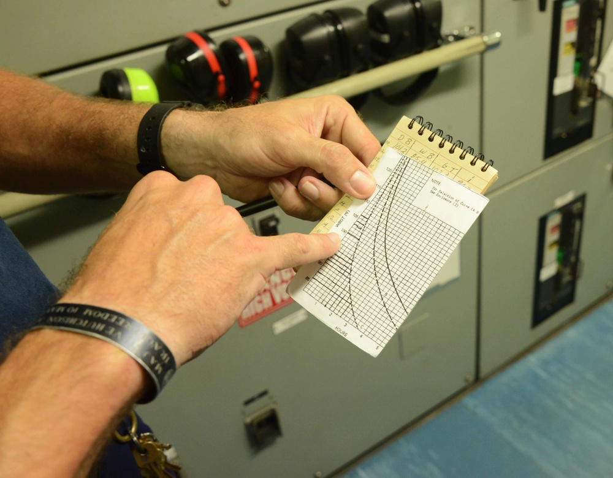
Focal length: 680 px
Prompt: Work out how far the spot at pixel (398, 308) is from the camera's viewpoint. [inches] No need to be exact.
Response: Approximately 16 inches

Prompt: Given 34 inches, is the spot at pixel (2, 304) nearer the camera than that?
Response: Yep

Prompt: Which has more distance from the camera: the black rubber wristband at (116, 336) or the spiral-bound notepad at (394, 235)?
Response: The spiral-bound notepad

